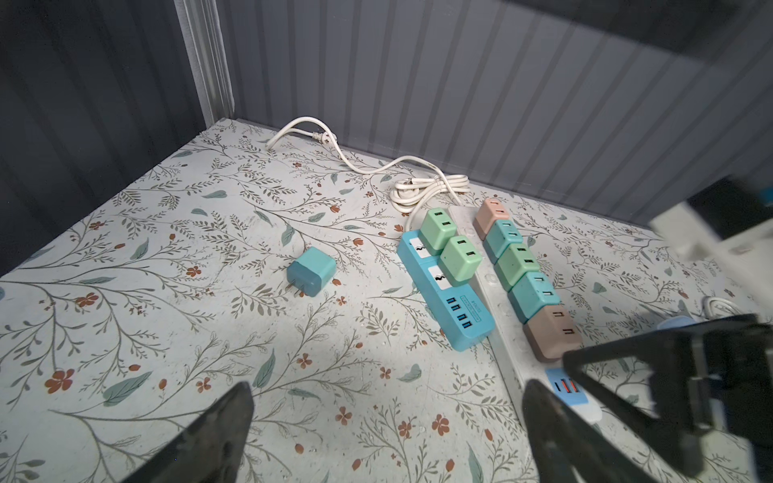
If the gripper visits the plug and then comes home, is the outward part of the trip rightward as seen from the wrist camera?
no
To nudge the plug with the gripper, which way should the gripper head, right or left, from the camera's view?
left
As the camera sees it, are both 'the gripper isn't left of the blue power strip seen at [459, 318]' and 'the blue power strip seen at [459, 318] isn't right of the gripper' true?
no
